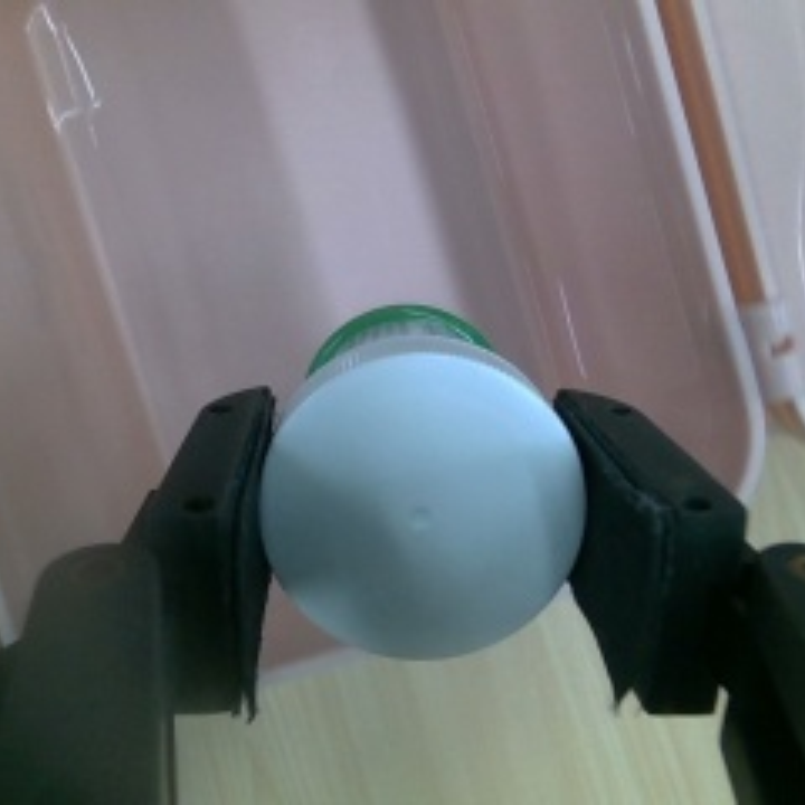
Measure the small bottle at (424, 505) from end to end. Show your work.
True size ~ 3.9 cm
Opposite edges: (307, 387), (534, 615)
Size in the image = sqrt((534 - 307)**2 + (615 - 387)**2) = 322 px
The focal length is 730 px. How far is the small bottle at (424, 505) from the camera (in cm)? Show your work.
Distance from the camera = focal length * true size / size in the image = 730 * 3.9 / 322 = 8.8 cm
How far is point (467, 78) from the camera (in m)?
0.26
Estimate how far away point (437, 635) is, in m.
0.09
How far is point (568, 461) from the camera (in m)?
0.09
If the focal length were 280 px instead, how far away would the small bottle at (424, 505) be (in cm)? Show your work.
Distance from the camera = focal length * true size / size in the image = 280 * 3.9 / 322 = 3.4 cm
